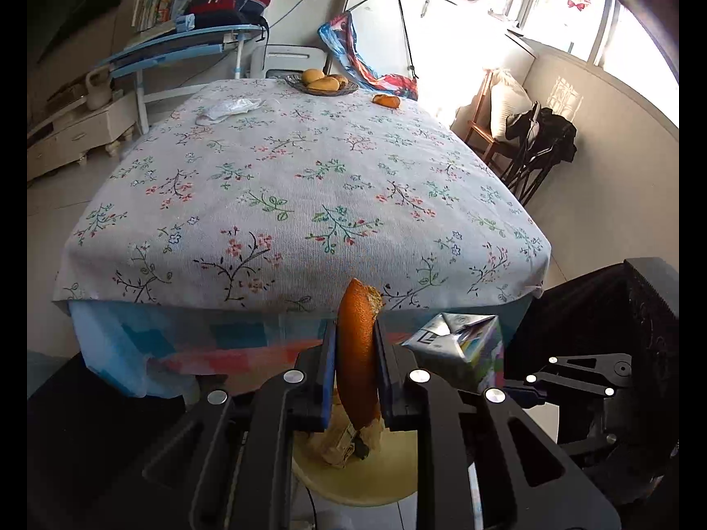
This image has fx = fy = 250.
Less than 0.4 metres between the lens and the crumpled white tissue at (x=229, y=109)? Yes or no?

yes

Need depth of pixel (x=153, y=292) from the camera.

~0.135 metres

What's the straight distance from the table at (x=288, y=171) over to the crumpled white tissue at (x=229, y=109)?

~0.158 metres

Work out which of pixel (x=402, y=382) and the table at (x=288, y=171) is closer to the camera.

pixel (x=402, y=382)

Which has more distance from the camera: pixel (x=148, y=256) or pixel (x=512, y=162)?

pixel (x=512, y=162)

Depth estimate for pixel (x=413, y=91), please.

~1.041 metres

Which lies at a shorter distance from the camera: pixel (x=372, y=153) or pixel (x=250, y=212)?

pixel (x=250, y=212)

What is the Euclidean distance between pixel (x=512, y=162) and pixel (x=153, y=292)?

~1.513 metres

